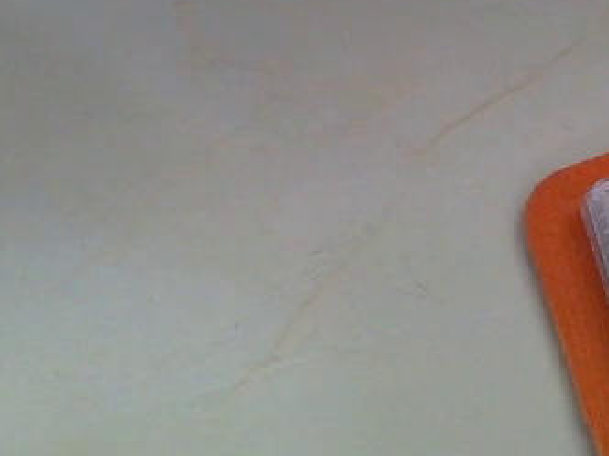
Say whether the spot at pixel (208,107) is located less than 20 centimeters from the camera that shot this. yep
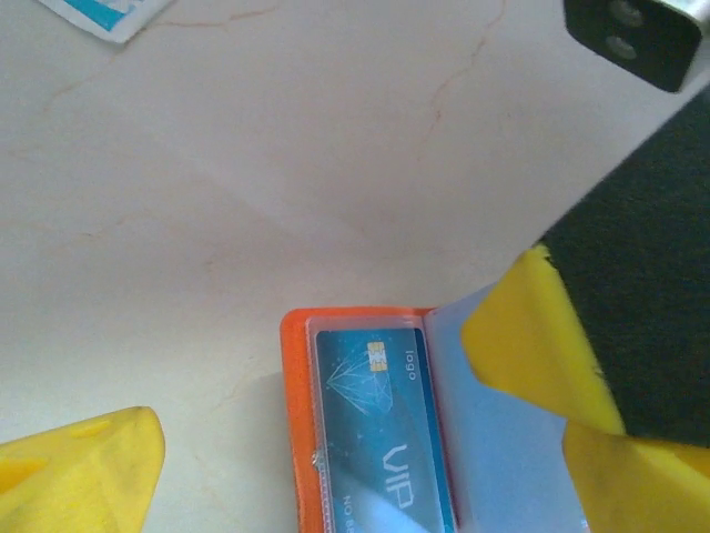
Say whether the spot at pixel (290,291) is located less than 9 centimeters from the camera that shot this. nope
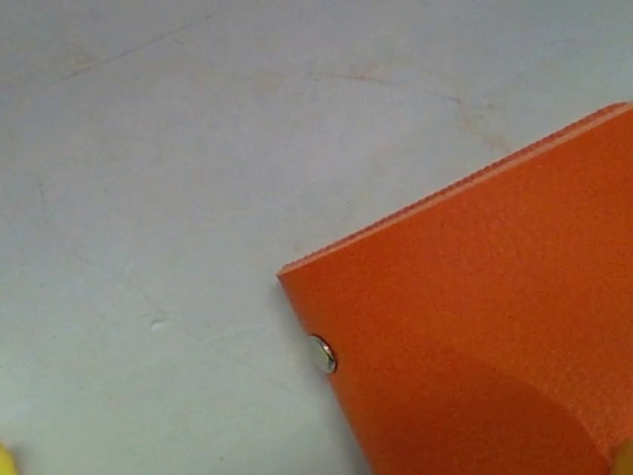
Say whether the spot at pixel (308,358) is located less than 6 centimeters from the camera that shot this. nope
